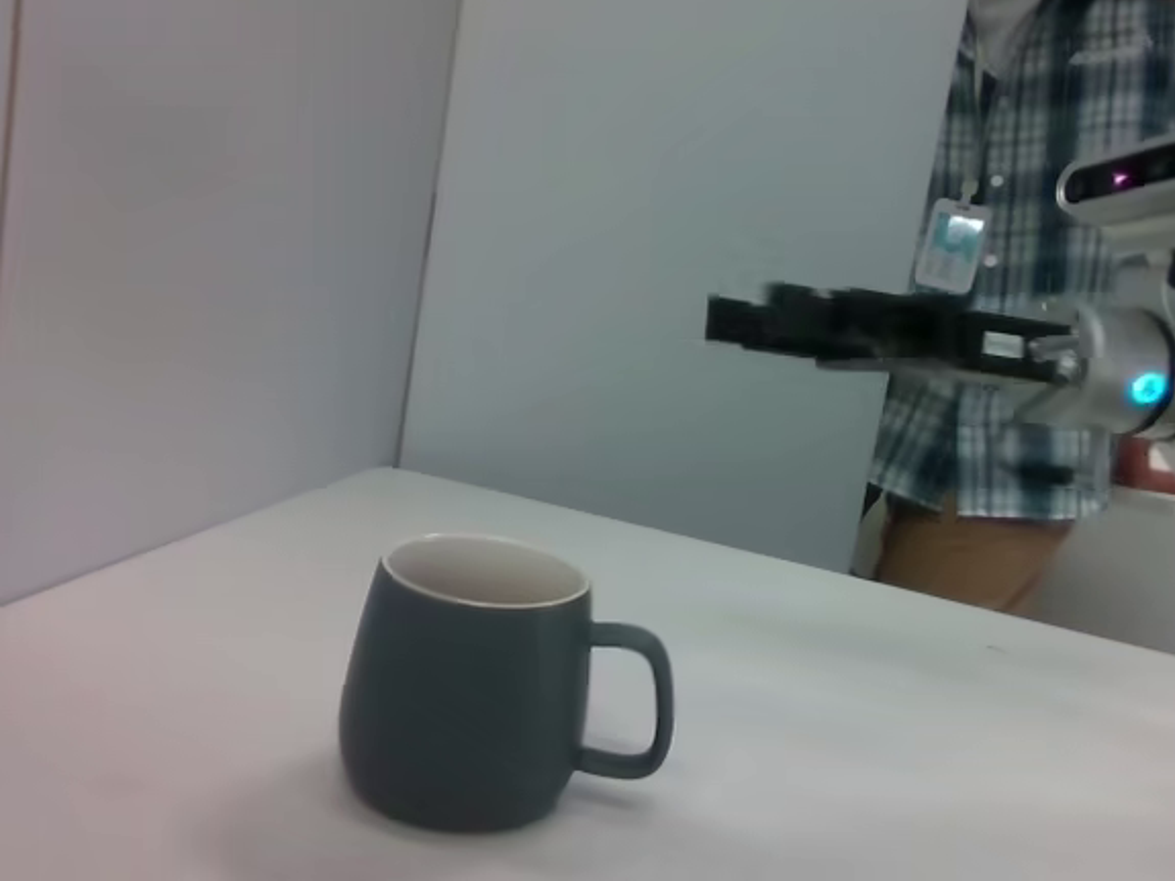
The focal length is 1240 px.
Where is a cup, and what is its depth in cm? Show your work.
Location: (471, 661)
Opposite edges: (484, 830), (540, 551)
Size in pixels = √((540 - 484)² + (830 - 551)²) = 285 px
True size ≈ 11.1 cm
Depth = focal length × true size / size in pixels = 1240 × 11.1 / 285 = 48.3 cm
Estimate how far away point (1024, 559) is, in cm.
138.0
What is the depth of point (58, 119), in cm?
53.6
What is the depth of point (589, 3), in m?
0.882
